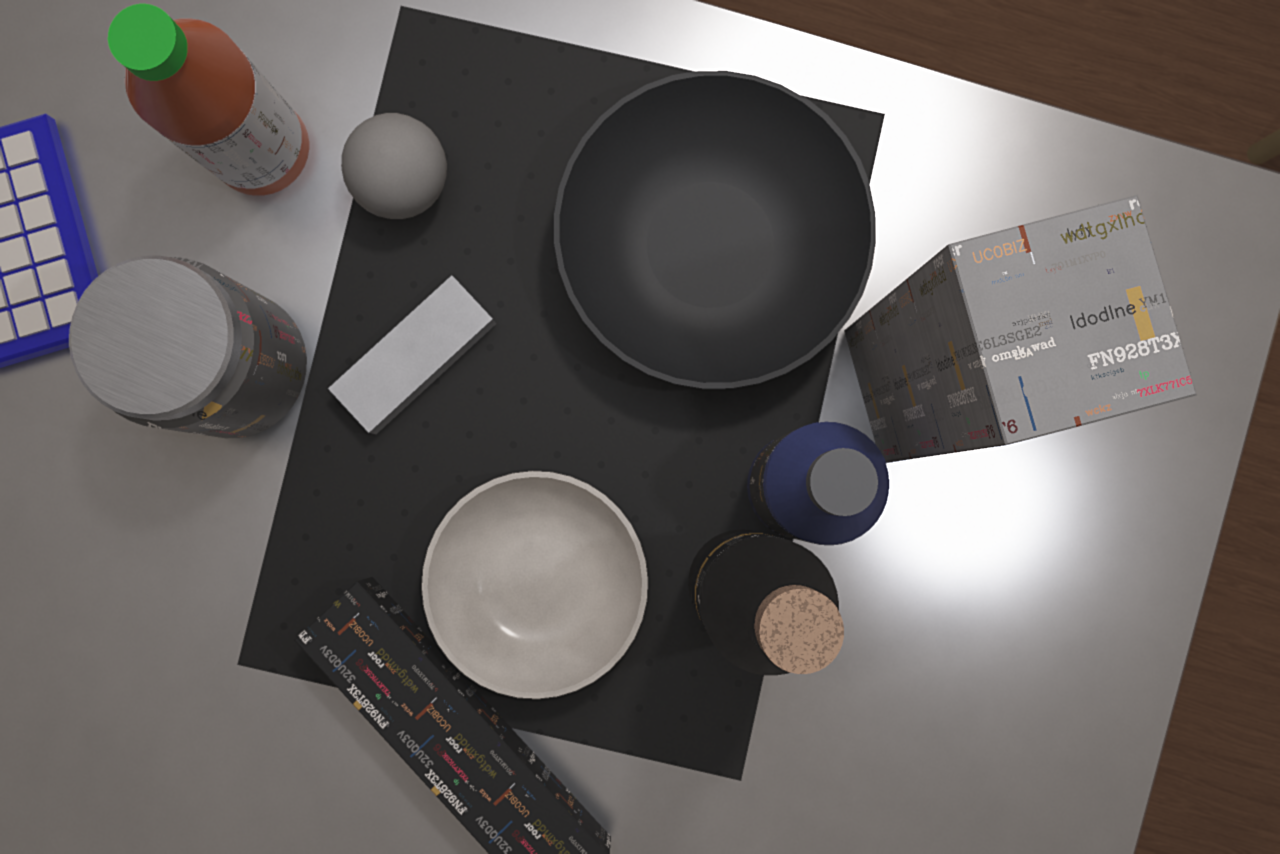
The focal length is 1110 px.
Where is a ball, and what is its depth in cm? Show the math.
Location: (393, 166)
Endpoints: (341, 166), (446, 166)
Size in pixels = 446 - 341 = 105 px
Physical size ≈ 5.5 cm
Depth = focal length · physical size / size in pixels = 1110 · 5.5 / 105 = 58.1 cm
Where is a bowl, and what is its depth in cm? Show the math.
Location: (715, 229)
Endpoints: (554, 229), (875, 229)
Size in pixels = 875 - 554 = 321 px
Physical size ≈ 17.2 cm
Depth = focal length · physical size / size in pixels = 1110 · 17.2 / 321 = 59.5 cm
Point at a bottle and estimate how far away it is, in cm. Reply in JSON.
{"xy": [820, 484], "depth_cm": 49.3}
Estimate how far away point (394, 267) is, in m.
0.636
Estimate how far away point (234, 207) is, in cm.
63.9
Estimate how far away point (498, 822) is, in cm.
58.0
